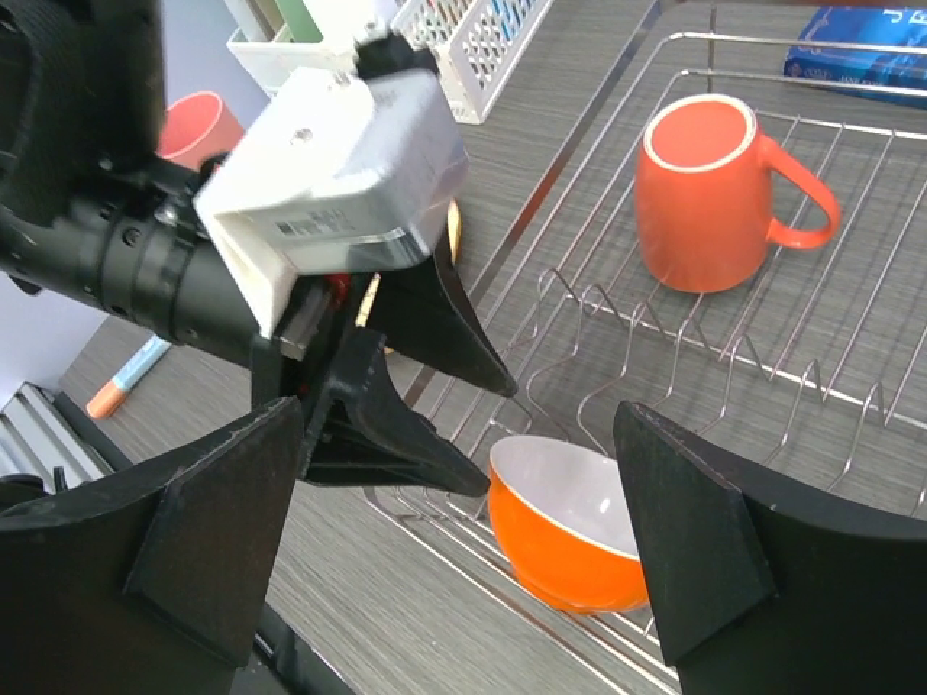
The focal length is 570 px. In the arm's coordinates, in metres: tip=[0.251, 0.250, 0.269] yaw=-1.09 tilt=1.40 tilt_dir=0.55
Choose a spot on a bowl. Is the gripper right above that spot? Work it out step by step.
Bowl: pixel (558, 507)
Where the gripper would land: (567, 516)
Gap right in the image ≈ -0.005 m
Gap up in the image ≈ 0.006 m
Image right, in the arm's axes = (cos(yaw), sin(yaw)) = (cos(-1.09), sin(-1.09)) = (0.462, -0.887)
Image up, in the arm's axes = (-sin(yaw), cos(yaw)) = (0.887, 0.462)
Move = gap right × image right + gap up × image up = -0.005 × (0.462, -0.887) + 0.006 × (0.887, 0.462) = (0.003, 0.007) m
New position = tip + move = (0.251, 0.250) + (0.003, 0.007) = (0.254, 0.257) m
Length of the move = √(0.003² + 0.007²) = 0.008 m
Lined up (within 0.02 m)? 0.008 < 0.02, so yes
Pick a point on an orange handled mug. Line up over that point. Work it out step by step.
Orange handled mug: pixel (706, 165)
Where the gripper would land: (567, 516)
Gap right in the image ≈ 0.090 m
Gap up in the image ≈ 0.168 m
Image right, in the arm's axes = (cos(yaw), sin(yaw)) = (cos(-1.09), sin(-1.09)) = (0.462, -0.887)
Image up, in the arm's axes = (-sin(yaw), cos(yaw)) = (0.887, 0.462)
Move = gap right × image right + gap up × image up = 0.090 × (0.462, -0.887) + 0.168 × (0.887, 0.462) = (0.191, -0.002) m
New position = tip + move = (0.251, 0.250) + (0.191, -0.002) = (0.442, 0.248) m
Length of the move = √(0.191² + (-0.002)²) = 0.191 m
Lined up already (within 0.02 m)? 0.191 ≥ 0.02, so no
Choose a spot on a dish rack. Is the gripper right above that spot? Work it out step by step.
Dish rack: pixel (797, 368)
Where the gripper would land: (567, 516)
Gap right in the image ≈ 0.128 m
Gap up in the image ≈ 0.107 m
Image right, in the arm's axes = (cos(yaw), sin(yaw)) = (cos(-1.09), sin(-1.09)) = (0.462, -0.887)
Image up, in the arm's axes = (-sin(yaw), cos(yaw)) = (0.887, 0.462)
Move = gap right × image right + gap up × image up = 0.128 × (0.462, -0.887) + 0.107 × (0.887, 0.462) = (0.154, -0.064) m
New position = tip + move = (0.251, 0.250) + (0.154, -0.064) = (0.405, 0.186) m
Length of the move = √(0.154² + (-0.064)²) = 0.167 m
Lined up (within 0.02 m)? 0.167 ≥ 0.02, so no
